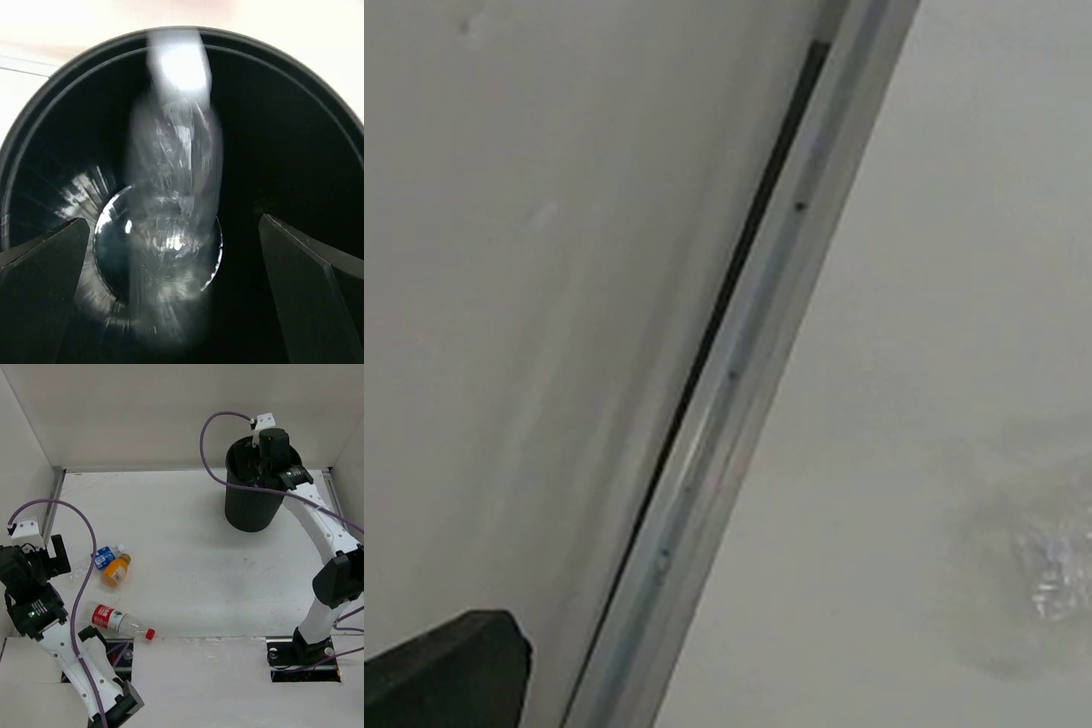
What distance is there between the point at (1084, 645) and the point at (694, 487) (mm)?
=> Estimated: 164 mm.
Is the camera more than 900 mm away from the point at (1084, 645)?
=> No
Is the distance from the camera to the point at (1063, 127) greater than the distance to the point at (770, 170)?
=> No
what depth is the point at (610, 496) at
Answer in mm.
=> 483 mm or so.
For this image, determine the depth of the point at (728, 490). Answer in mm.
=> It's about 458 mm away.
